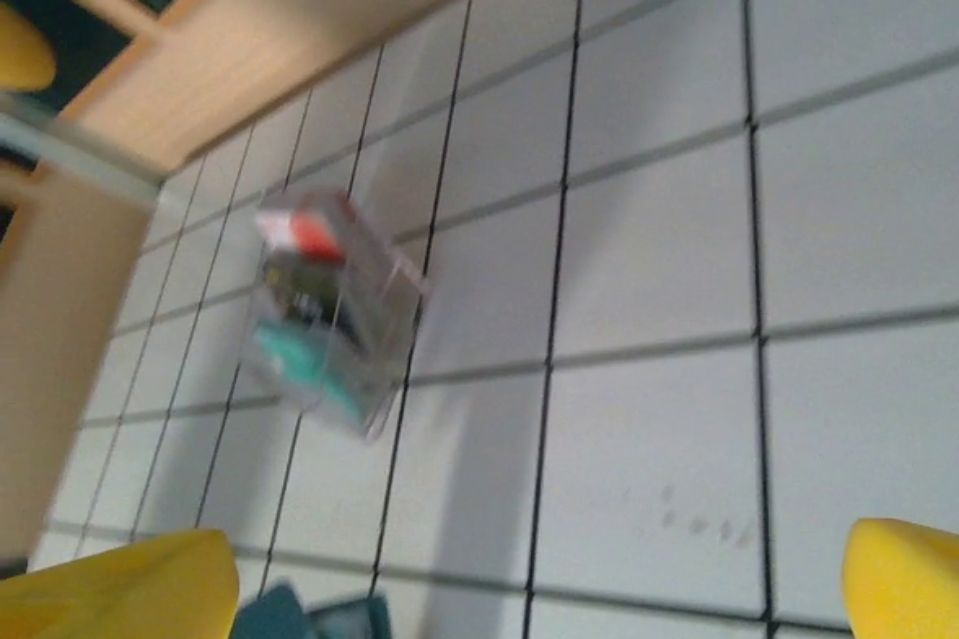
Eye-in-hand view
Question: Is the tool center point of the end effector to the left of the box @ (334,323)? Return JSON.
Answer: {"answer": false}

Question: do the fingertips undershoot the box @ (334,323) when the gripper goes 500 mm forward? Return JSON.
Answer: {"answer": false}

